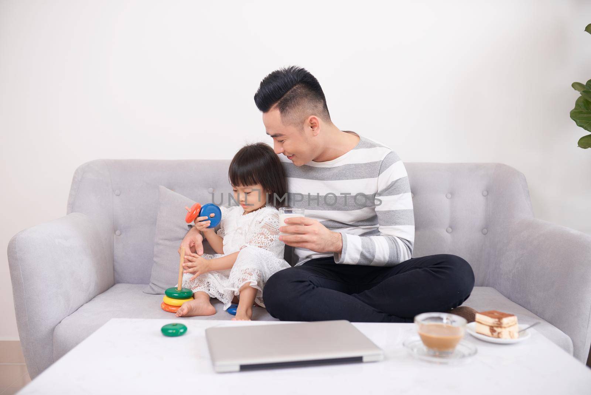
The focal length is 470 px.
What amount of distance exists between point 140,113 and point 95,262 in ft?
2.74

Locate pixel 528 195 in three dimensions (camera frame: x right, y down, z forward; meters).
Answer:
(0.98, -0.01, 2.01)

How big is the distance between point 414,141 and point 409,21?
57 cm

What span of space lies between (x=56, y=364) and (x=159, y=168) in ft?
4.06

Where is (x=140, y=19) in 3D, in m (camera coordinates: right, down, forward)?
(-0.75, -0.86, 2.28)

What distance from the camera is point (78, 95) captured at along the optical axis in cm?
231

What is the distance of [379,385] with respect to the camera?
0.84m

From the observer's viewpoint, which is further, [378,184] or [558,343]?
[378,184]

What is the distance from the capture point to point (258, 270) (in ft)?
5.52

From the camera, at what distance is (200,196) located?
6.73 ft

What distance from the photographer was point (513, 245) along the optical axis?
187 centimetres

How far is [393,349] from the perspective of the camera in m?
1.00

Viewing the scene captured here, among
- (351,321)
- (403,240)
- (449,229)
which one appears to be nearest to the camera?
(351,321)

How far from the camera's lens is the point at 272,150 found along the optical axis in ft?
6.40

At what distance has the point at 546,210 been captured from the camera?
2.36 m

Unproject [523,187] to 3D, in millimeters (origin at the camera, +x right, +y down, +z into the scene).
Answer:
(963, -43, 2006)

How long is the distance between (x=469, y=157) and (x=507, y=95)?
0.35 m

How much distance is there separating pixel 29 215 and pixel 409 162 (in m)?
1.87

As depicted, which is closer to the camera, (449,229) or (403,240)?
(403,240)

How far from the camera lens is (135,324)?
113cm

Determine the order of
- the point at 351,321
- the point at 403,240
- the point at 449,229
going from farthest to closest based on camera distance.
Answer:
the point at 449,229 > the point at 403,240 > the point at 351,321

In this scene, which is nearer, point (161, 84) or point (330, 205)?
point (330, 205)

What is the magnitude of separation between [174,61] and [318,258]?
1.21 metres
